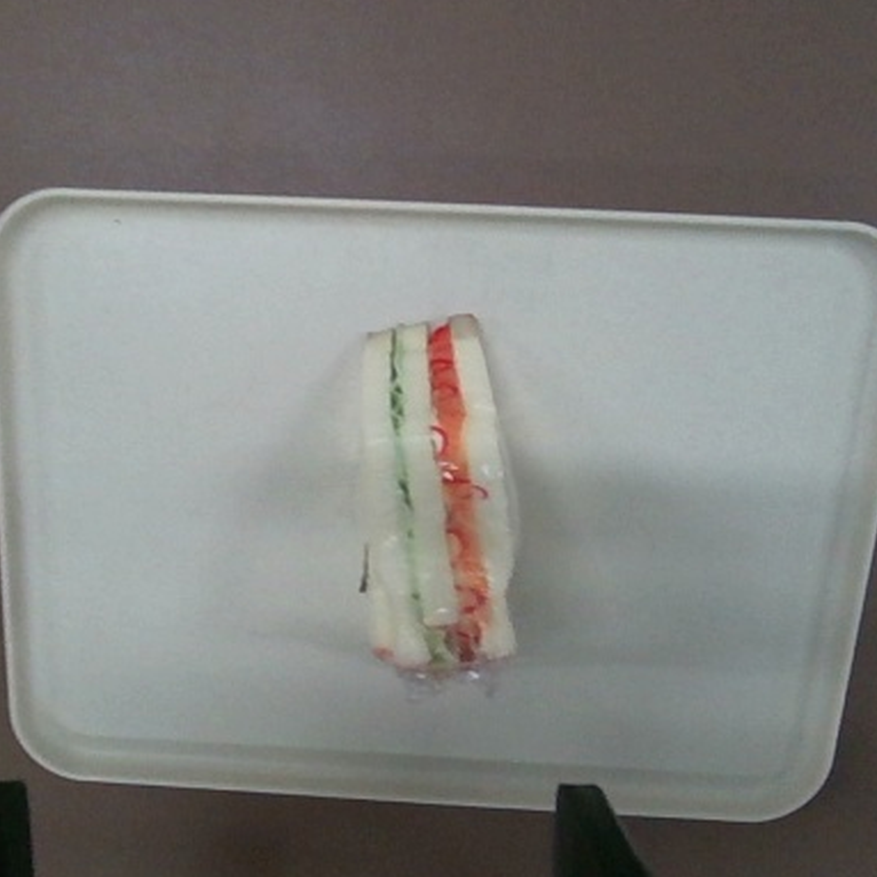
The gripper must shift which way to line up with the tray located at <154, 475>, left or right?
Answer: From what I can see, left.
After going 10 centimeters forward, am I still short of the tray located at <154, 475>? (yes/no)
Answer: yes
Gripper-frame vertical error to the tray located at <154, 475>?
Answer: The gripper should go 2.9 centimeters up.
